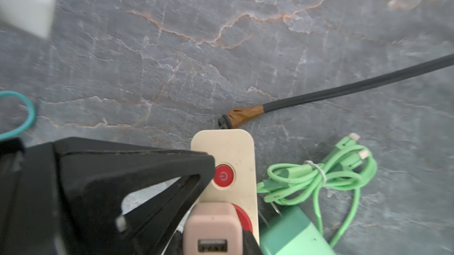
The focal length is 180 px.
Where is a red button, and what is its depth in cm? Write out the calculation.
Position in the image: (223, 178)
Edge pixels: (222, 186), (226, 165)
Size in the image = √((226 − 222)² + (186 − 165)²) = 21 px
Real size ≈ 1.4 cm
Depth = focal length × real size ÷ size in the image = 180 × 1.4 ÷ 21 = 12.0 cm
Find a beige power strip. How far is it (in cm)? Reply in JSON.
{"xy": [229, 145], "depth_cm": 13.0}
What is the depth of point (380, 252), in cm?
16.0
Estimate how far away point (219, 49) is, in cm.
16.0
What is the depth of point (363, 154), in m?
0.139
